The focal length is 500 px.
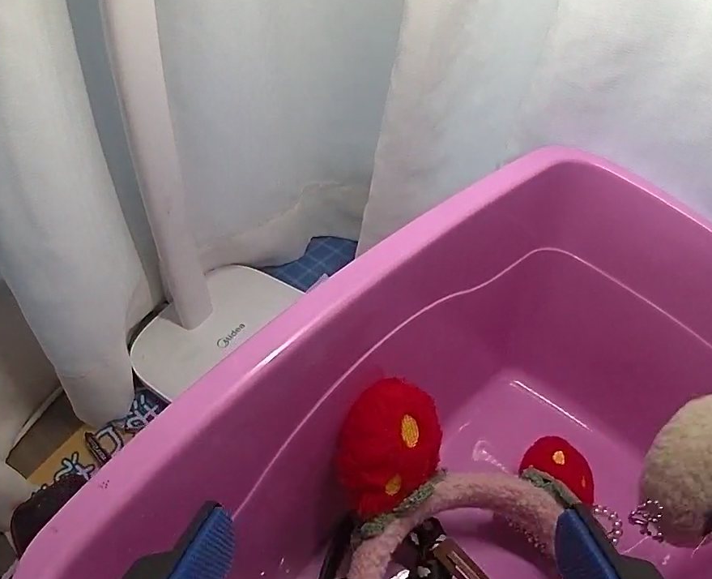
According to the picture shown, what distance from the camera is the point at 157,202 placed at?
0.977ft

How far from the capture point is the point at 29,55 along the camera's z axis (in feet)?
0.566

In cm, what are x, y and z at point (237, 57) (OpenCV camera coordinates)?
(-7.3, -14.4, 27.6)

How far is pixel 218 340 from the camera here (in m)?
0.388

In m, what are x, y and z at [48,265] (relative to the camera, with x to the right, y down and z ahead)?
(-0.166, -0.020, 0.233)

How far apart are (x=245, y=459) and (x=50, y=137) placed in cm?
18.1

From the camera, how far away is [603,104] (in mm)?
239

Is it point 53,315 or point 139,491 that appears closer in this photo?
point 139,491

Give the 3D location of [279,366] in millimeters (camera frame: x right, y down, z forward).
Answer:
(-26, 25, 162)

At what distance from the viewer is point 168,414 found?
143mm

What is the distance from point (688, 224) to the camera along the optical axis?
232 millimetres

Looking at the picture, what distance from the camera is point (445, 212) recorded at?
0.217m

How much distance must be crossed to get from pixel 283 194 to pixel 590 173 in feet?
0.778

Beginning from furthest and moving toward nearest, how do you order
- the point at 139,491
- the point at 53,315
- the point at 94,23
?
the point at 53,315, the point at 94,23, the point at 139,491

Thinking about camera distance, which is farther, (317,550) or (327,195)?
(327,195)

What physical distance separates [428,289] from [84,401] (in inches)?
10.17

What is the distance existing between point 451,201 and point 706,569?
0.884 feet

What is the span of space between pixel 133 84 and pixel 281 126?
128mm

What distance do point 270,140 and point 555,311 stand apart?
23.3 cm

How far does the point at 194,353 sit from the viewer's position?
379 mm

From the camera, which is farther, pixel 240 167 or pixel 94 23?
pixel 240 167

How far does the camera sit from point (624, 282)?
0.276m

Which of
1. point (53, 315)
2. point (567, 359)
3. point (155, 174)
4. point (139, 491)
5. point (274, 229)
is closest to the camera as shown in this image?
point (139, 491)
